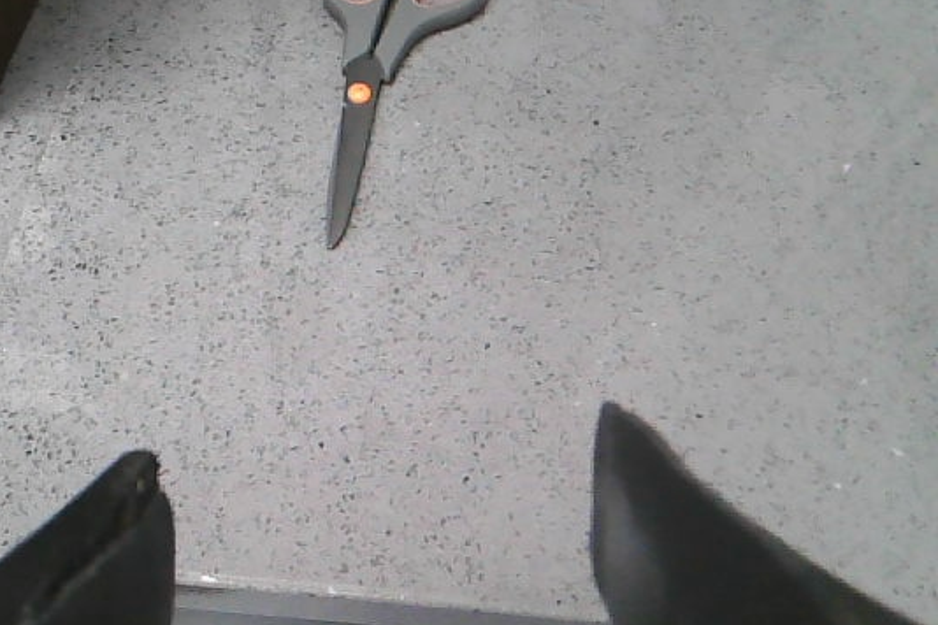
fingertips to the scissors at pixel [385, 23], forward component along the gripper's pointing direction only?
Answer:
32.8 centimetres.
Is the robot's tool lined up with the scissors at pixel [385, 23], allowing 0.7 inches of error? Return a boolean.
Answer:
False
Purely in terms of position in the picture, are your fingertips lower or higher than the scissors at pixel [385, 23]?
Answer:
Lower.
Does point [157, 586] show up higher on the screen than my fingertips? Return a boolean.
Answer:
False.
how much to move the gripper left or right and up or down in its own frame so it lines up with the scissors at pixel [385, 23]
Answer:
0.2 centimetres to the right / 3.7 centimetres up.
